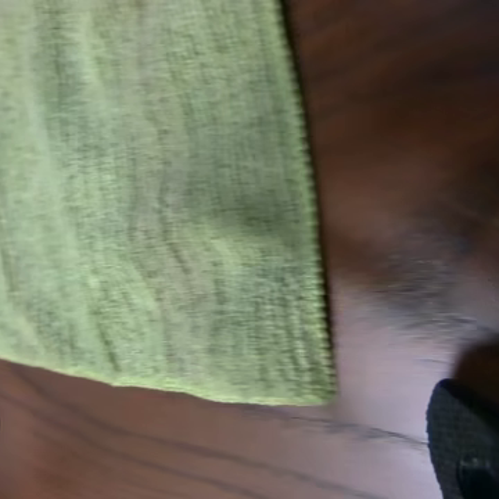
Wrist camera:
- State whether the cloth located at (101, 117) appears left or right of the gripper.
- left
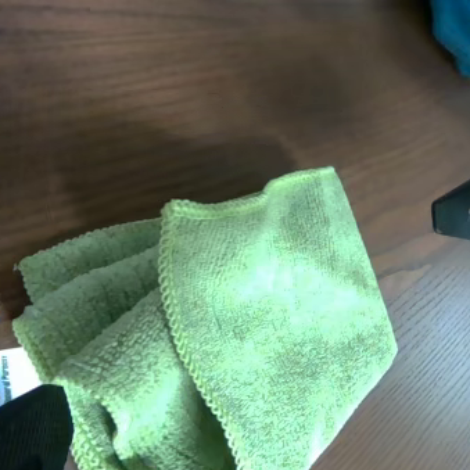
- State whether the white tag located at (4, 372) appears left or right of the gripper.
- left
